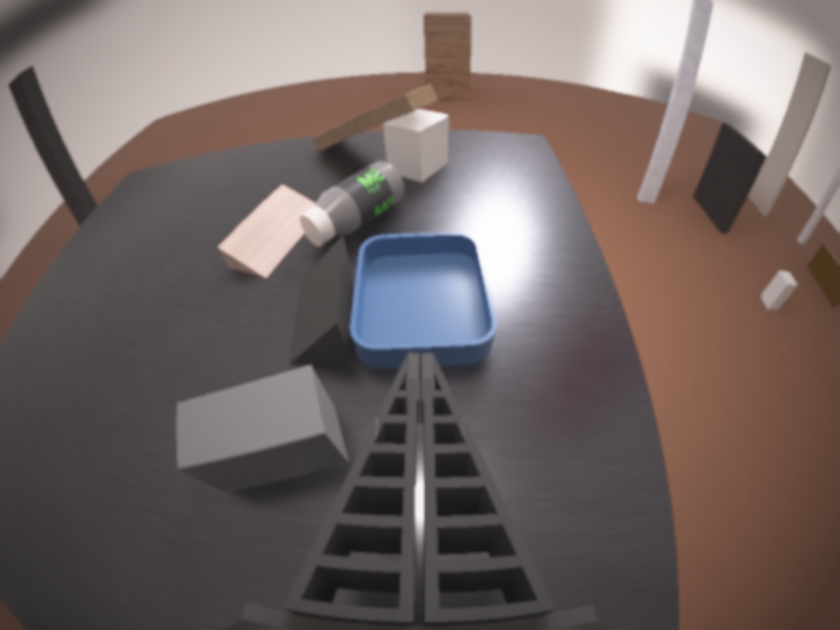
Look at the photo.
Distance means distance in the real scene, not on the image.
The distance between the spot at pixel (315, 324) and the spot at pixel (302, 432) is 8.5 cm.
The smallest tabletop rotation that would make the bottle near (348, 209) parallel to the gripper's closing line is 50 deg.
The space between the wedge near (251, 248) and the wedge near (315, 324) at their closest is 3.2 cm.
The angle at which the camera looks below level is 52 deg.
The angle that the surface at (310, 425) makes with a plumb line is 89 deg.
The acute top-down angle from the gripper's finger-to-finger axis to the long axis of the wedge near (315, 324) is 84 deg.
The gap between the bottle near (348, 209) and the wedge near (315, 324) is 2.4 cm.
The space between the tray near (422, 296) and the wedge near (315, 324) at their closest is 0.4 cm.
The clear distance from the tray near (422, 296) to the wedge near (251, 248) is 7.7 cm.
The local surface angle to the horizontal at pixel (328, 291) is 43 deg.
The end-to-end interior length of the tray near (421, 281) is 9.6 cm.
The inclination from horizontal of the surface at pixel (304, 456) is 90 deg.
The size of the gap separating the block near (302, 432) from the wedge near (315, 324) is 3.3 cm.
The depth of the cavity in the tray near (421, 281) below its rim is 1.9 cm.
